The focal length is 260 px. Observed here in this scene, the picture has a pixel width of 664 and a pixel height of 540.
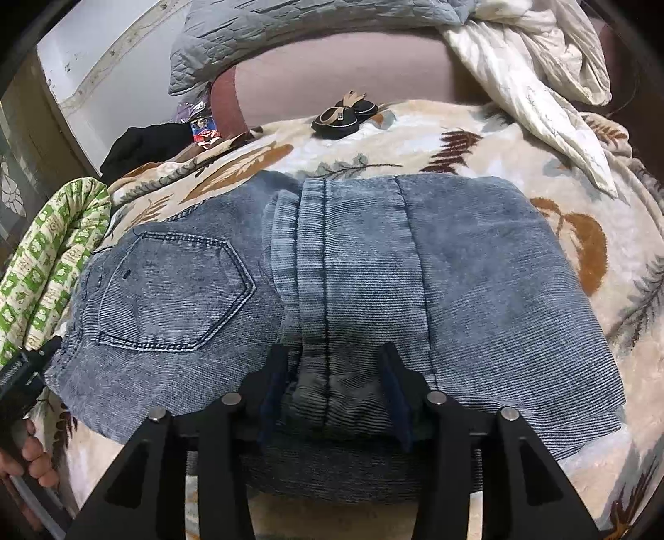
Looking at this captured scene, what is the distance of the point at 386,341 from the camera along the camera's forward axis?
0.110 metres

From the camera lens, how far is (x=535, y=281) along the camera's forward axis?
95 mm

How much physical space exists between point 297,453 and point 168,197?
16.22 inches

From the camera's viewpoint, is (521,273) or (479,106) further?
(479,106)

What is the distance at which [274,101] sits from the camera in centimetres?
37.6

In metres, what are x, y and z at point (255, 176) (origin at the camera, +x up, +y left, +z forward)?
(0.106, 0.074, 0.223)

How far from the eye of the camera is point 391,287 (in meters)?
0.119

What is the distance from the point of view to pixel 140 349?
0.432 feet

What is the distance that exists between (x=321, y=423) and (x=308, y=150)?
0.299 meters

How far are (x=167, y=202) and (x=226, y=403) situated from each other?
37.8cm

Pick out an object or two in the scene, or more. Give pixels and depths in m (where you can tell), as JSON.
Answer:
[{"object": "grey quilted pillow", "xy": [290, 33]}, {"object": "cream sheet", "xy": [539, 62]}, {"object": "leaf-print blanket", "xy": [490, 150], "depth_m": 0.202}, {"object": "black garment", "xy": [145, 145], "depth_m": 0.403}, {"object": "blue jeans", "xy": [477, 270], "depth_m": 0.112}]

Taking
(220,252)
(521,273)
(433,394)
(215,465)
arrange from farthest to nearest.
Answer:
(220,252) → (521,273) → (433,394) → (215,465)

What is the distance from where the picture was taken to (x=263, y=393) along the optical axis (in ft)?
0.257

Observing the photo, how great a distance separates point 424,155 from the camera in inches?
8.97

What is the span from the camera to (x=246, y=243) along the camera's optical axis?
0.615 ft

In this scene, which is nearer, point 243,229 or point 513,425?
point 513,425

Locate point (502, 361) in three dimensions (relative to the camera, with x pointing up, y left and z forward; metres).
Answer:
(-0.032, -0.073, 0.086)

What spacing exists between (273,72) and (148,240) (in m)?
0.397
